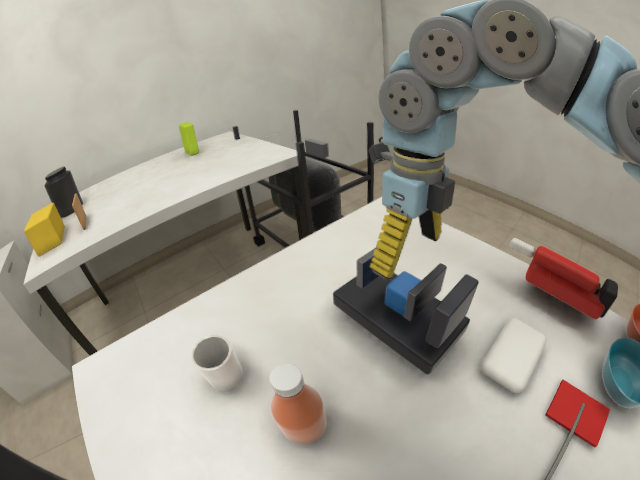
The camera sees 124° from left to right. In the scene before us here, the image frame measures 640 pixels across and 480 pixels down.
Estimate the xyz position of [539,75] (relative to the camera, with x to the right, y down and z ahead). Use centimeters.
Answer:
(19.0, -14.2, 17.7)

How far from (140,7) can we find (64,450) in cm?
246.4

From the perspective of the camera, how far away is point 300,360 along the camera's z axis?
464mm

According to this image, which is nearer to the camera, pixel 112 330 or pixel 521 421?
pixel 521 421

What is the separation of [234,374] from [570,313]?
0.666 meters

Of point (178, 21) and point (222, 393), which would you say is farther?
point (178, 21)

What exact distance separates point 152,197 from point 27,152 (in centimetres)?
107.3

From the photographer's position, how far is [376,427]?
35.7cm

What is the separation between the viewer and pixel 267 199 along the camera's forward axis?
2428 mm

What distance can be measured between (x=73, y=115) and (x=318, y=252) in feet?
5.575

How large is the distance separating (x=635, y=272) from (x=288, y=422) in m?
2.765

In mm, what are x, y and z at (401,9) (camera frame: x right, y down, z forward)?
(770, -2179, 2119)

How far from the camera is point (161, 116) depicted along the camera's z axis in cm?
158.1

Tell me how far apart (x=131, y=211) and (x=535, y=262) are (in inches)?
50.90

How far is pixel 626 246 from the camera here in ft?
4.730

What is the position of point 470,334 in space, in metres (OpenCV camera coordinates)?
(0.272, 0.171, 0.466)

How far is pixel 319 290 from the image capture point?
23.48 inches

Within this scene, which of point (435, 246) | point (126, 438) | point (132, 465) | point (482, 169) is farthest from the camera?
point (482, 169)

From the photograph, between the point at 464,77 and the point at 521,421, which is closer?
the point at 464,77

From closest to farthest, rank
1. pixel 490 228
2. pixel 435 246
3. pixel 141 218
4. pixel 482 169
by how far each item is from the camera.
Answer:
pixel 435 246 → pixel 141 218 → pixel 490 228 → pixel 482 169

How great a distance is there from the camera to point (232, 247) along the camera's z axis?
6.789 feet

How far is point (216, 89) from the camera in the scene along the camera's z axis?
5.709 feet

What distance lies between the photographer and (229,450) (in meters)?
0.336
